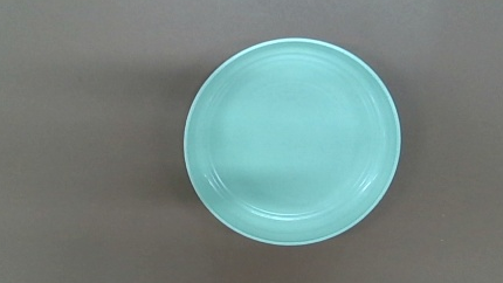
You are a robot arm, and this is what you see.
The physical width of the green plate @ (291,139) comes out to 20 centimetres.
